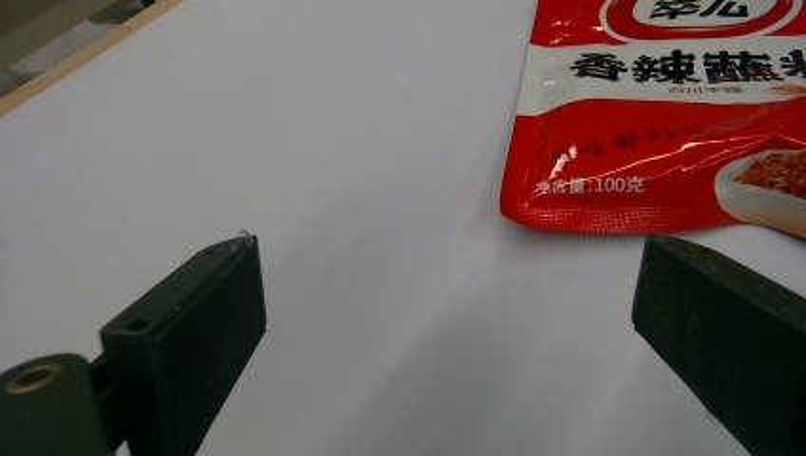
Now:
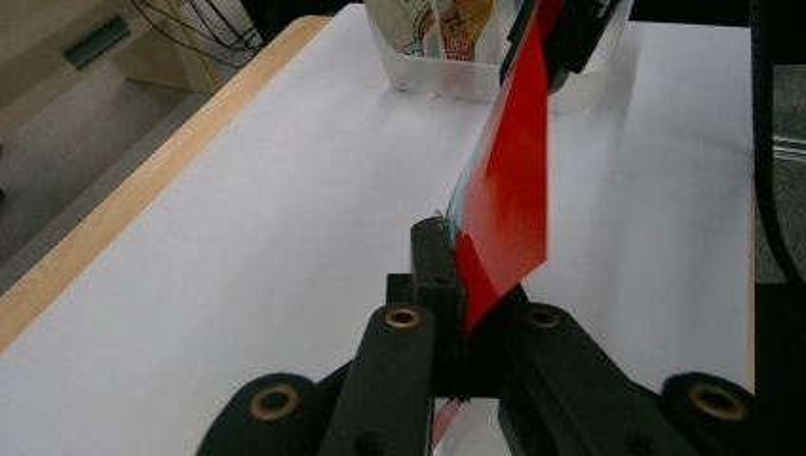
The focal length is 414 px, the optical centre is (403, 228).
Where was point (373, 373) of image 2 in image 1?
on the gripper
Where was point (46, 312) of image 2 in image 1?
[129, 40]
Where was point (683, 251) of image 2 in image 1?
out of view
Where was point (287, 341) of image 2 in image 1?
[353, 81]
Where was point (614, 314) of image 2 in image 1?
out of view
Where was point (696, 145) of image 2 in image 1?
out of view
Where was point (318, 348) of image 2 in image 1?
[386, 91]
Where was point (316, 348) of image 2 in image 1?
[384, 91]
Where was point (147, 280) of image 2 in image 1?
[225, 21]
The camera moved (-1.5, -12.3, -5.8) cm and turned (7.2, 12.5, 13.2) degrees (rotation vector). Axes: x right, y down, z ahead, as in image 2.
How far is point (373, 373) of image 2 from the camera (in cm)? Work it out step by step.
Same point in image 1: it moves with the camera, so can't triangulate
Depth ≈ 6.1 cm
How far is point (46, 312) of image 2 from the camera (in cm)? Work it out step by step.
Same point in image 1: (129, 40)
Lens distortion: small
With the camera's turn undone = (129, 40) rotated by (-7.2, -12.5, -13.2) degrees = (-47, 156)
Parallax in y = 156 - 312 = -156 px
Pixels from centre = 156 - 228 = -72 px
Depth = (focal length · move down - pixels from centre · move ahead) / parallax = (414 · (-12.3) - (-72) · (-5.8)) / (-156) = (-5092.2 - 417.6) / (-156) = -5509.8 / (-156) = 35.3 cm
